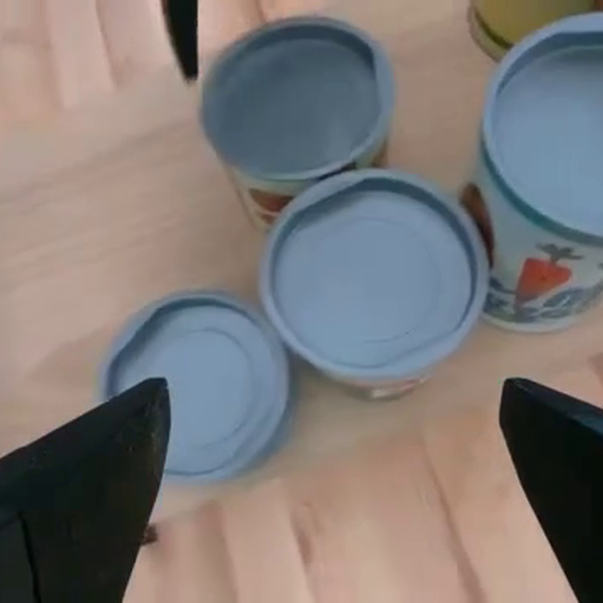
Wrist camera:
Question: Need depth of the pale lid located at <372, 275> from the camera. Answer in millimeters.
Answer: 161 millimeters

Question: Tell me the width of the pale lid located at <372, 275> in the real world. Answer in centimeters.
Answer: 6.5 centimeters

